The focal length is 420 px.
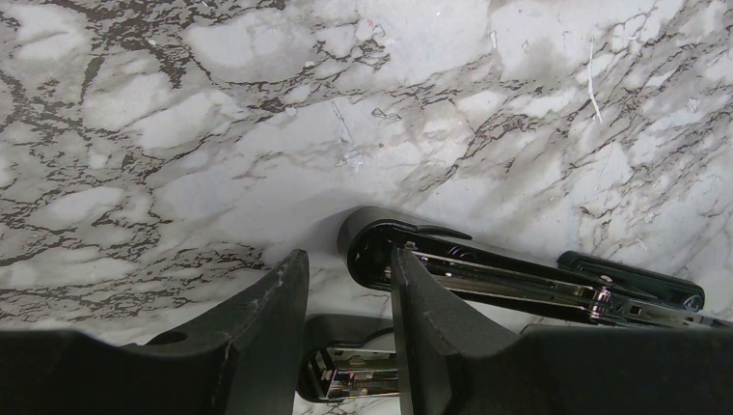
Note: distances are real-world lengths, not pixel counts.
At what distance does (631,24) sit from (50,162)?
0.25m

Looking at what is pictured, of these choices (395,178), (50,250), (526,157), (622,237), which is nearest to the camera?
(50,250)

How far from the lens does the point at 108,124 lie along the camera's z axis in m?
0.13

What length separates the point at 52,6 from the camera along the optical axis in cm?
11.6

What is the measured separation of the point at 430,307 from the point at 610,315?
17.4 cm

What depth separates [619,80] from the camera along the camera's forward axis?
0.674 feet

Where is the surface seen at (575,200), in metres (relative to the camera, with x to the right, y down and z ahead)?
(0.111, -0.004, 0.220)

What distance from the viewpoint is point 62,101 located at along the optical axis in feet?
0.40

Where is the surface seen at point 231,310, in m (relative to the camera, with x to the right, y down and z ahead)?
(-0.029, 0.022, 0.089)

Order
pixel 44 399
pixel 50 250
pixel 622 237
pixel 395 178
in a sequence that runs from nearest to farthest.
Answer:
pixel 44 399
pixel 50 250
pixel 395 178
pixel 622 237

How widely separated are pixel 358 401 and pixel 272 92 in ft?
0.49

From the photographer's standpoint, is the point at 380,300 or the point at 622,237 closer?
the point at 380,300

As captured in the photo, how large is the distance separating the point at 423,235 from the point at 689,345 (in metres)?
0.12

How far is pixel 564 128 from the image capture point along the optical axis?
20.1cm

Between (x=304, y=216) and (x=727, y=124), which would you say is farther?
(x=727, y=124)

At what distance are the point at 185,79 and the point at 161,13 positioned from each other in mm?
20

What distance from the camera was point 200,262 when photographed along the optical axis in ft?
0.50

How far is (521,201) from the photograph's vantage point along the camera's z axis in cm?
20.5

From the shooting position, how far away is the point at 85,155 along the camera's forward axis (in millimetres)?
130

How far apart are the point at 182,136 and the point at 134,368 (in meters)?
0.11

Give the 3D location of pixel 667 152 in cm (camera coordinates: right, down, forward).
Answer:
(17.5, -3.2, 23.7)

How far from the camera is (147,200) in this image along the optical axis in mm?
140

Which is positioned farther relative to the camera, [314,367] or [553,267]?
[553,267]
